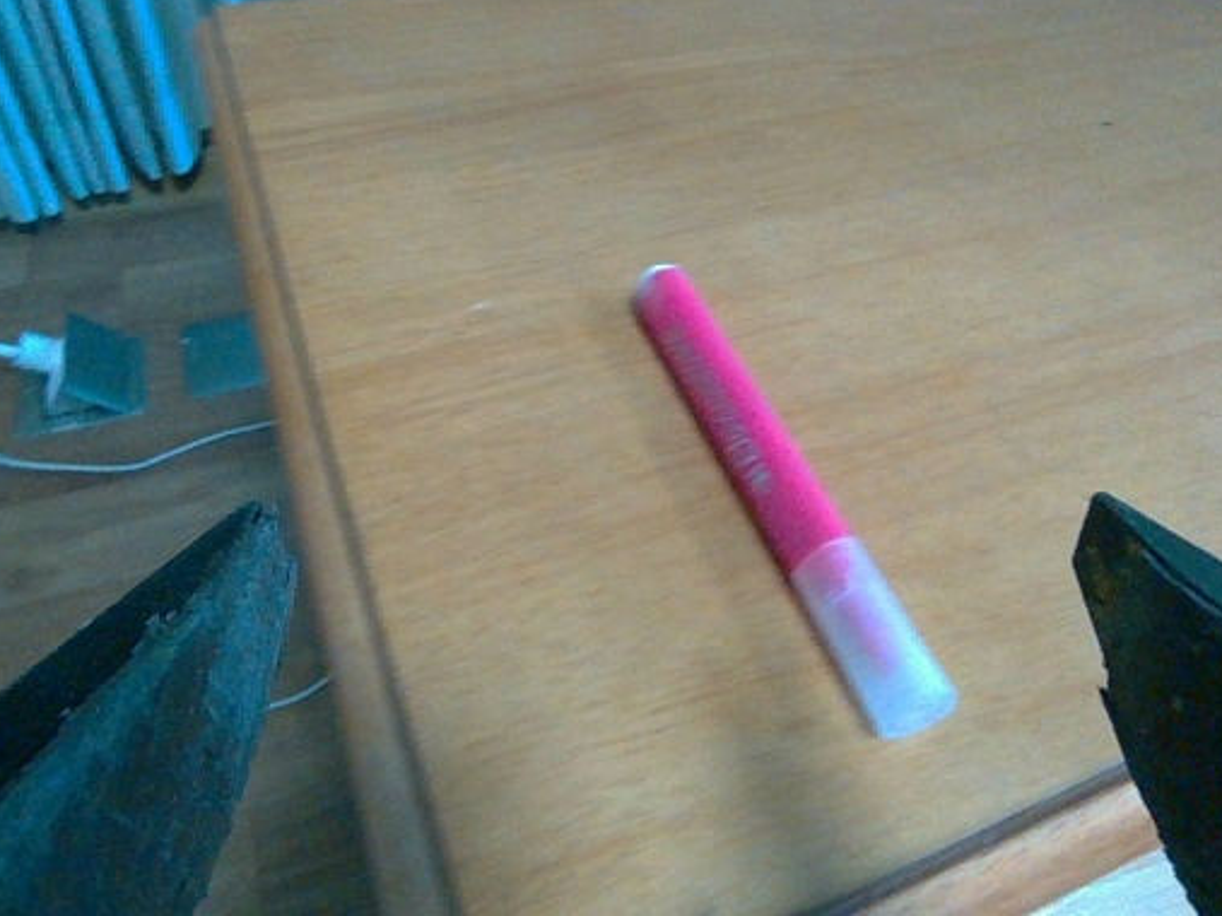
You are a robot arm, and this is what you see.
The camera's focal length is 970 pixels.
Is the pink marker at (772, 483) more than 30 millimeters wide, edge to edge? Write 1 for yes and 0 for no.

0

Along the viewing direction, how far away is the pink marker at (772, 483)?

Around 0.211 meters.

